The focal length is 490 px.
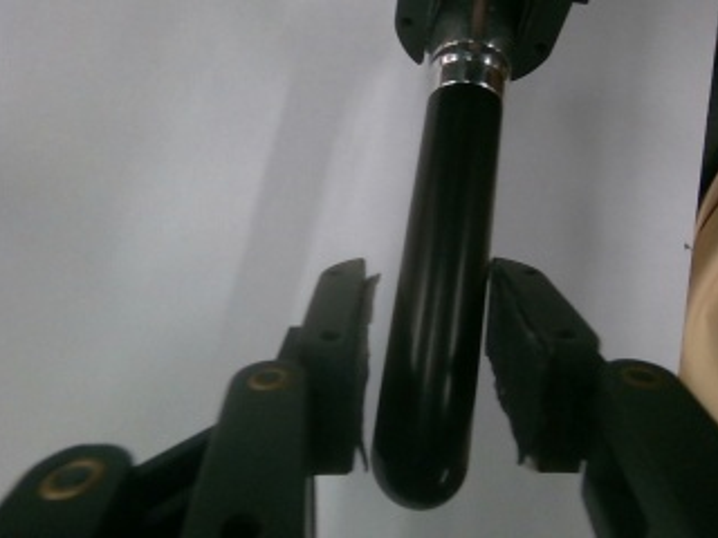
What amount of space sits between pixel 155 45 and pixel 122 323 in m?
0.097

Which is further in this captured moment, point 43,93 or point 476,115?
point 43,93

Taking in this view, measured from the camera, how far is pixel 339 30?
18.1 centimetres

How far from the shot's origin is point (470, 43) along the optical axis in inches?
3.98

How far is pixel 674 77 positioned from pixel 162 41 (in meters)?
0.196

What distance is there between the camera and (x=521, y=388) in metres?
0.079

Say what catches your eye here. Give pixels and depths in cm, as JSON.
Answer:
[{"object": "black handle", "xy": [445, 337], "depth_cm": 7.8}]

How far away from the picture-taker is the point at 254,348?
0.154 m

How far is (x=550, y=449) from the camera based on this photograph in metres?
0.072

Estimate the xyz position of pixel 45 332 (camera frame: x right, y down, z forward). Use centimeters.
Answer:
(-9.4, 1.9, 15.0)

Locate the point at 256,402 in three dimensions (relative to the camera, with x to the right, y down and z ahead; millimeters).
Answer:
(-13, 18, 65)

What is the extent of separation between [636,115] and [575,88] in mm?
26

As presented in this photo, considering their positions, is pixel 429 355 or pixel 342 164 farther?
pixel 342 164

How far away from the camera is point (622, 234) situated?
0.172 meters

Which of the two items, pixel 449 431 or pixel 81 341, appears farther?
pixel 81 341

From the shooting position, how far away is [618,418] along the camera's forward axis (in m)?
0.061

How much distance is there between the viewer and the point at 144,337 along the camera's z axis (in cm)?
15.2

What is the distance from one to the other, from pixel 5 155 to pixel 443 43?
0.471ft
